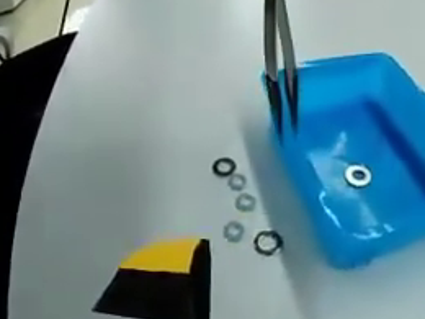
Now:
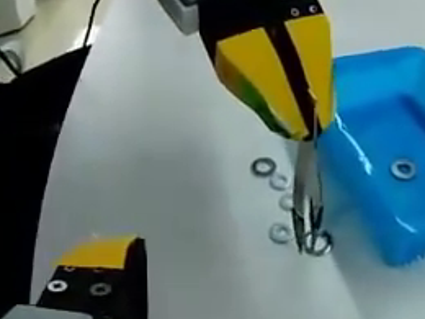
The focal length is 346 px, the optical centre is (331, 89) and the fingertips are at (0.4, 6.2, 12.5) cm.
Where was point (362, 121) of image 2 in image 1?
[321, 126]
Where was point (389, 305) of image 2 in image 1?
[332, 307]
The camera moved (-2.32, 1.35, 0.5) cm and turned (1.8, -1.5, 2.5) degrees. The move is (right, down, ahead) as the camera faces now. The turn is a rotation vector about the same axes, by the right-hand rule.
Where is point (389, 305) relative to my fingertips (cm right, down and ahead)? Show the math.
In image 1: (332, 307)
Lens distortion: too large to triangulate
Estimated depth ≈ 17.0 cm
Right of the camera ≈ 3.4 cm
Down from the camera ≈ 12.5 cm
From the fingertips = (right, down, depth) - fingertips = (3.4, 12.5, 17.0) - (0.4, 6.2, 12.5) = (3.0, 6.3, 4.5) cm
Between the fingers? no
